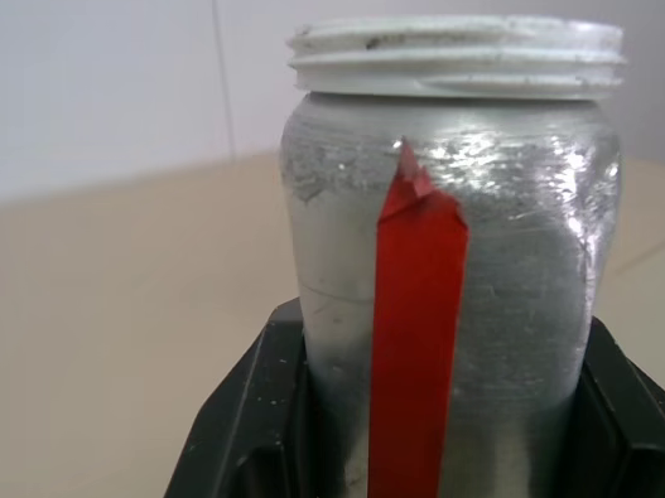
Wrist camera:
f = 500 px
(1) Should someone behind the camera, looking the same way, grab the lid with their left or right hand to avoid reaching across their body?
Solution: right
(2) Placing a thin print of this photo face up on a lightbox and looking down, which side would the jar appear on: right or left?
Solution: right
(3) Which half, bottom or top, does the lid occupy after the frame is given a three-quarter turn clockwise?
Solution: top
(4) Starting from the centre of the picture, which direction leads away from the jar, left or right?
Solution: left
